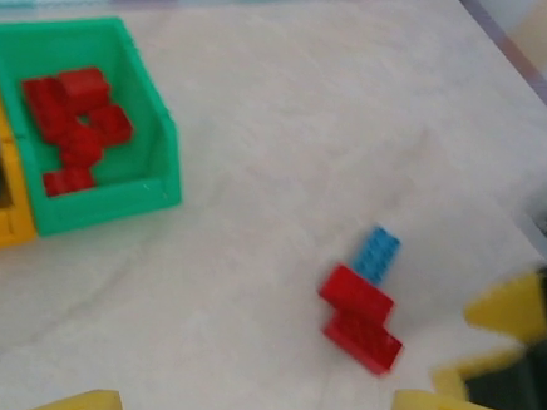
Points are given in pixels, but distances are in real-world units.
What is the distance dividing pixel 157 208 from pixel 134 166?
0.07 meters

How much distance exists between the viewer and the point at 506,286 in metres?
0.37

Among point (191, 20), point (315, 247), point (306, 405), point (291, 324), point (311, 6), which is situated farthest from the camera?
point (311, 6)

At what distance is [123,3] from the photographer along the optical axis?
1.982 feet

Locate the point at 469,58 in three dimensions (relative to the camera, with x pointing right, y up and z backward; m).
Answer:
(0.290, 0.217, -0.750)

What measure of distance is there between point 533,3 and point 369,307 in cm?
63.7

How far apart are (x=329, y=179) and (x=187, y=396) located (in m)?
0.27

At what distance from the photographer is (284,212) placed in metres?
0.49

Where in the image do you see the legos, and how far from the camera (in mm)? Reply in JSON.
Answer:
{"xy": [360, 304], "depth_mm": 438}

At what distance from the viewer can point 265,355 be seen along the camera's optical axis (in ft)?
1.33

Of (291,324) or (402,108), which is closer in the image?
(291,324)

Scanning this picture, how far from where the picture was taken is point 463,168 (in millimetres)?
610

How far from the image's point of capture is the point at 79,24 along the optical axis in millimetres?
438

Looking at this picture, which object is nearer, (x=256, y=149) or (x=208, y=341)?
(x=208, y=341)

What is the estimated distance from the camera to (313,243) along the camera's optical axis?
0.48m

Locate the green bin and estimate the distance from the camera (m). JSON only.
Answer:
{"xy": [109, 197], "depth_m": 0.392}

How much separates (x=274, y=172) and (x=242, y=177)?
0.117 feet

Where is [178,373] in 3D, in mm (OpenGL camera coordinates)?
(-74, -132, -376)

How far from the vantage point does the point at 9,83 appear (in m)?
0.38
